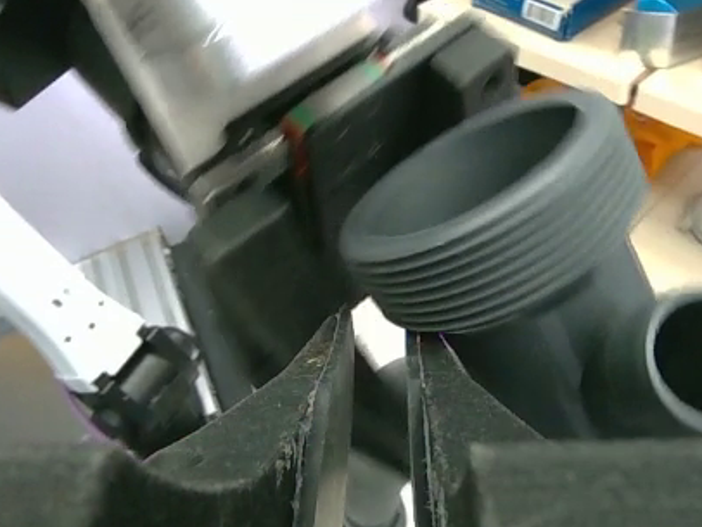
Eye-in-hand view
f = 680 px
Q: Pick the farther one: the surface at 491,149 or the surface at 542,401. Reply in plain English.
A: Of the surface at 491,149 and the surface at 542,401, the one sitting further away is the surface at 491,149.
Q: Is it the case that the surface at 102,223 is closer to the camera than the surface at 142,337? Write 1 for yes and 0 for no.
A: 0
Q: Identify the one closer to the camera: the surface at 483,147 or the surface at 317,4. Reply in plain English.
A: Of the surface at 483,147 and the surface at 317,4, nearest the camera position is the surface at 317,4.
